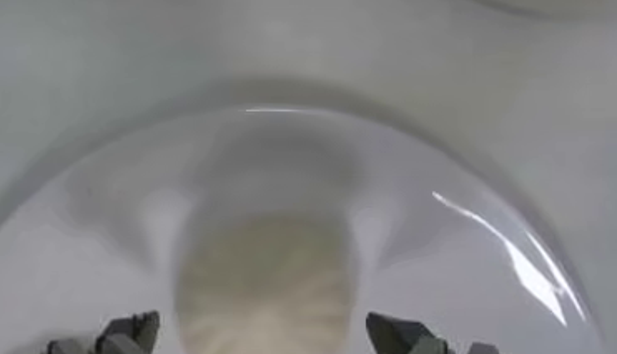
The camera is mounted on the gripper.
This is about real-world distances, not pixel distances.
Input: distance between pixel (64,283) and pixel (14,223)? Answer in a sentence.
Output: The distance is about 1.4 in.
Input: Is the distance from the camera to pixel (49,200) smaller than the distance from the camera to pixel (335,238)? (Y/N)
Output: Y
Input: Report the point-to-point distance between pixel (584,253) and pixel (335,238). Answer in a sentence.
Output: They're about 5.2 in apart.
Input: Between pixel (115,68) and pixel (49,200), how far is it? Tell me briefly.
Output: About 3.1 in, straight-line.
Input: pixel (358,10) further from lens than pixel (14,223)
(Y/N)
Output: Y
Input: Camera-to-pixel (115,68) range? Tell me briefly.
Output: Looks like 10.8 in.
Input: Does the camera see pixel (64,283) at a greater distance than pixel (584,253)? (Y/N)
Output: N
